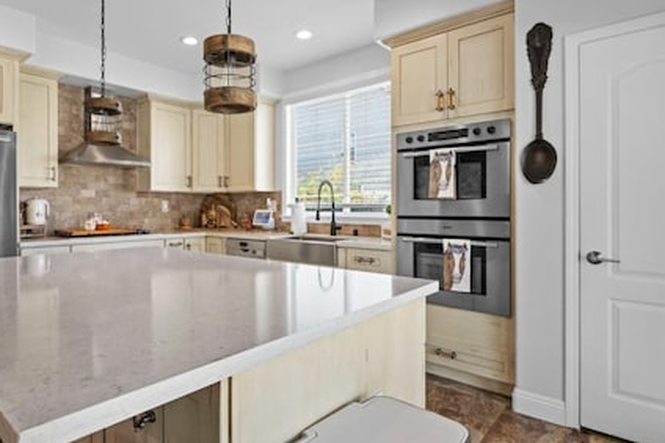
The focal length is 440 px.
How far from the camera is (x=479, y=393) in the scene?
9.52ft

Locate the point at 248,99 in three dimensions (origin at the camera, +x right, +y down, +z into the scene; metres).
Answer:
(-0.32, -0.45, 1.59)

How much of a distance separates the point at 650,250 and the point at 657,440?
0.88 metres

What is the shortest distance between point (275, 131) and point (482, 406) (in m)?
3.34

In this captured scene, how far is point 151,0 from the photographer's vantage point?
9.75 ft

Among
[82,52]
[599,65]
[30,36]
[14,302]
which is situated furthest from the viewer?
[82,52]

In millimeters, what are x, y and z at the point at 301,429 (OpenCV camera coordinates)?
(-78, 479, 1032)

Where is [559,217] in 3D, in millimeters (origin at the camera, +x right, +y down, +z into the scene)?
(1183, -27, 2496)

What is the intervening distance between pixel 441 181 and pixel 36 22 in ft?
11.0

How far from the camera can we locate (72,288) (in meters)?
1.34

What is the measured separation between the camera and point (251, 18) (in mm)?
3352

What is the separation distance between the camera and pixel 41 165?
3512mm

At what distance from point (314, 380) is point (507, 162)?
2.08 meters

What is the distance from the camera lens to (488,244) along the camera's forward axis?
2.80 m

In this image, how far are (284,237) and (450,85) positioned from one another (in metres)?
1.93

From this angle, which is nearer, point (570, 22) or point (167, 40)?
point (570, 22)

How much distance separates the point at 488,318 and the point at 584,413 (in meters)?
0.65

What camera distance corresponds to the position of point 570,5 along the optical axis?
243 cm

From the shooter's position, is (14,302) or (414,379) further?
(414,379)

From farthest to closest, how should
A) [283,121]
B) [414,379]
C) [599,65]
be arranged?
1. [283,121]
2. [599,65]
3. [414,379]

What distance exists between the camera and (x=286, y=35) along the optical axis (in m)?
3.71

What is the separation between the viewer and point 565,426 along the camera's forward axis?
98.1 inches

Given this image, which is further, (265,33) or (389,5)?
(265,33)
